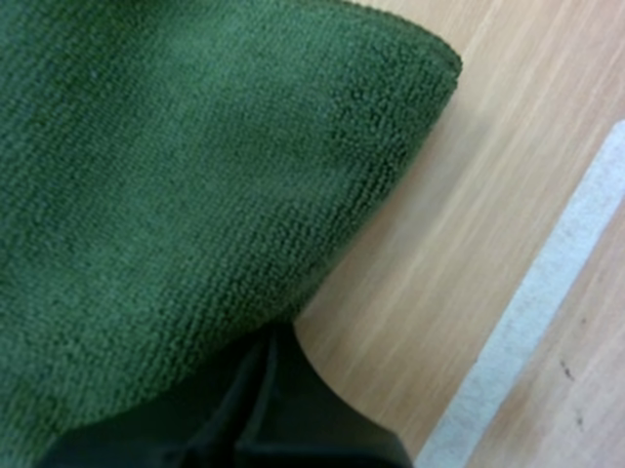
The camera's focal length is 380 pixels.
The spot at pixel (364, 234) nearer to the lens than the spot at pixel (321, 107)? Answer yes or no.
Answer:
No.
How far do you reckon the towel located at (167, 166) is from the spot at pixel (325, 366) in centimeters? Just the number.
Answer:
7.8
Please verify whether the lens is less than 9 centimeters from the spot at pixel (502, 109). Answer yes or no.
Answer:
No.
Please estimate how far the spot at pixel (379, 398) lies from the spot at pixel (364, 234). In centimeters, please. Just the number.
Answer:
5.1
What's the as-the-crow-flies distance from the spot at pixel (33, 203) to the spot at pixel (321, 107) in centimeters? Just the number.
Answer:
8.8
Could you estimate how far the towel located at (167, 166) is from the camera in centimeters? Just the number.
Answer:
11.0
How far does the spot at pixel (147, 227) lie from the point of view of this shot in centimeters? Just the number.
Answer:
10.7
